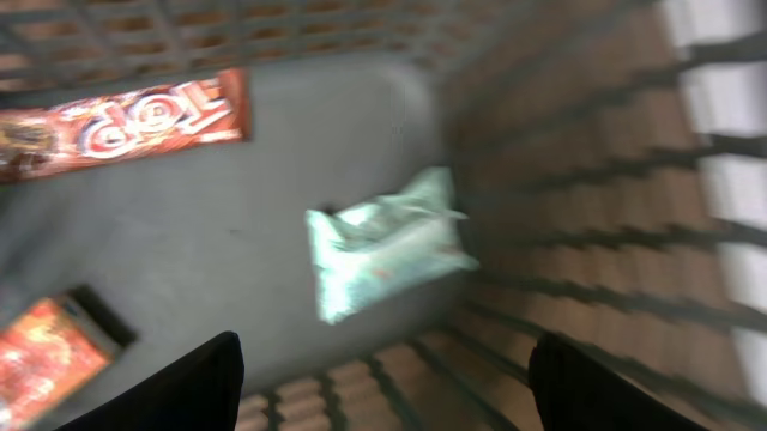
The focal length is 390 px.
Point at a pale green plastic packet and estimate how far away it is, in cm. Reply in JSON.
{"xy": [387, 243], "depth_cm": 29.3}
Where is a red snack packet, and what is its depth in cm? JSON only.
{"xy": [163, 119], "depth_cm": 25.9}
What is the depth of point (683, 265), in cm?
16.8
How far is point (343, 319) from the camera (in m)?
0.297
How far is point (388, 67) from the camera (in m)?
0.314
